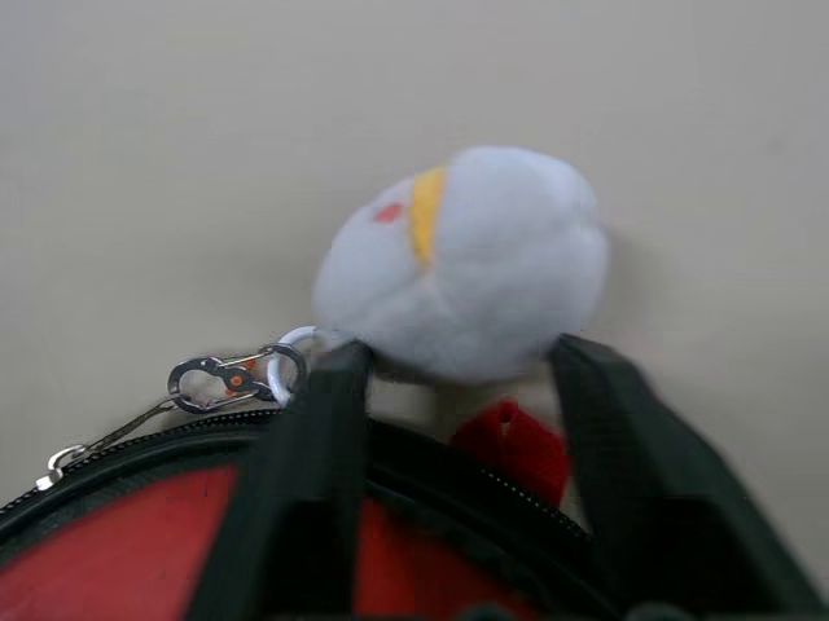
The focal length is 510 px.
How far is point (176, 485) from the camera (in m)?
0.11
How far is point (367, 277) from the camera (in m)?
0.10
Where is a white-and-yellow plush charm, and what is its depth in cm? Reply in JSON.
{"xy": [461, 272], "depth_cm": 8.9}
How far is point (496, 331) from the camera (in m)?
0.09
